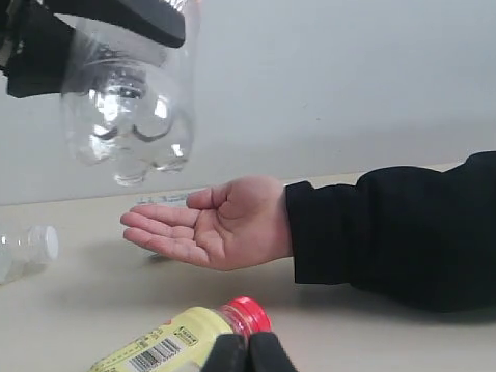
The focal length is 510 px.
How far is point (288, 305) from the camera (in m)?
0.460
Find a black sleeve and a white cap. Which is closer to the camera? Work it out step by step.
Black sleeve: pixel (473, 235), depth ≈ 35.4 cm
White cap: pixel (45, 242), depth ≈ 53.0 cm
Compare the depths: 35.4 < 53.0
Closer: black sleeve
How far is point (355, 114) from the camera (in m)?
0.657
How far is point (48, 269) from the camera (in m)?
0.559
